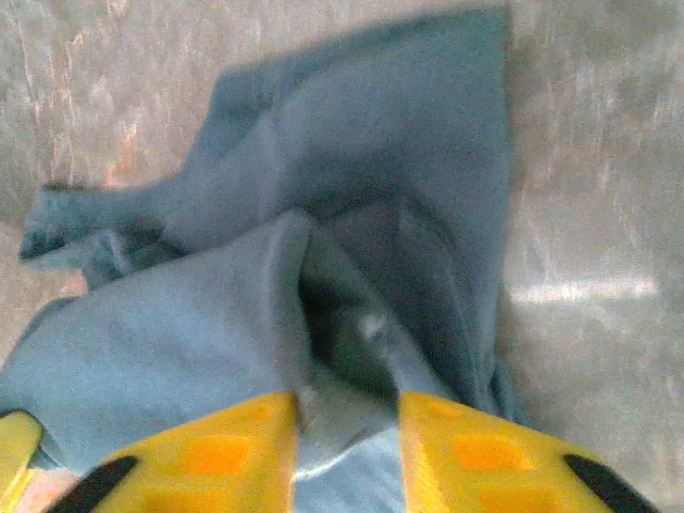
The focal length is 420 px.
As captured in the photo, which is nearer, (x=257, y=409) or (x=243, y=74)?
(x=257, y=409)

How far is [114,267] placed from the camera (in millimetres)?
221

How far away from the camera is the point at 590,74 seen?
0.341ft

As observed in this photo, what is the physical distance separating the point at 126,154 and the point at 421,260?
145 millimetres

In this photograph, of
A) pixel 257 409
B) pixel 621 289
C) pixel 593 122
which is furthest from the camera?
pixel 621 289

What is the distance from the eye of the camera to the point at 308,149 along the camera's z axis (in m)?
0.139

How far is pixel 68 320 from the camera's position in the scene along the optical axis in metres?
0.162

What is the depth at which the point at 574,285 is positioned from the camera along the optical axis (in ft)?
0.445

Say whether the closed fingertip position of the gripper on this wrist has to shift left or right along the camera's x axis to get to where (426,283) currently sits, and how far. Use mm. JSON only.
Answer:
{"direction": "right", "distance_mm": 25}

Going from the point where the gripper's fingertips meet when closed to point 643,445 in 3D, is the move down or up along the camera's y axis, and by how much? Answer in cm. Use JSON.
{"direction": "down", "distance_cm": 3.8}

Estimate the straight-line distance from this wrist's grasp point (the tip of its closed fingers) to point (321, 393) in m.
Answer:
0.007

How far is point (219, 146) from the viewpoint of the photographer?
0.163m

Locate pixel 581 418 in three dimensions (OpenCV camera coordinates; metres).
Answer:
(0.093, 0.065, 0.163)

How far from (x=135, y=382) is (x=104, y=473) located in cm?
9.6

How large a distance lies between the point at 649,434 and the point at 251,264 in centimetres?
15.8

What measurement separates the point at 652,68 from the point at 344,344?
0.101 m

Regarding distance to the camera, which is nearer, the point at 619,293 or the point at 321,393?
the point at 321,393

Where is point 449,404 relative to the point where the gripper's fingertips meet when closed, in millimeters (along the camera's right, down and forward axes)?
(20, -5, -11)

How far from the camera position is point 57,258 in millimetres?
237

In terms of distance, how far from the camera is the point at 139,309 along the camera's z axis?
0.143 m

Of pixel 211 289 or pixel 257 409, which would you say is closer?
pixel 257 409

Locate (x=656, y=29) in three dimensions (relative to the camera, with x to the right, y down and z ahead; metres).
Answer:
(0.071, -0.051, 0.095)

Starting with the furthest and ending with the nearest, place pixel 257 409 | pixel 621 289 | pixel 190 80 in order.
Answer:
pixel 190 80 → pixel 621 289 → pixel 257 409

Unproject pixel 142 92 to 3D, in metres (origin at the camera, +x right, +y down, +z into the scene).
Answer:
(-0.082, -0.065, 0.167)

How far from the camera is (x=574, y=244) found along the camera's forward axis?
128mm

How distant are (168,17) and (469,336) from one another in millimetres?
148

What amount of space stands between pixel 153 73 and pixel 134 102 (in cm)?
1.9
